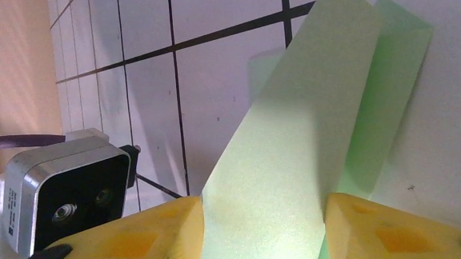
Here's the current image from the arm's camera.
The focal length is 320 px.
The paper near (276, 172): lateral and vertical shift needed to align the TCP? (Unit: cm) Right by 0.4 centimetres / up by 1.4 centimetres
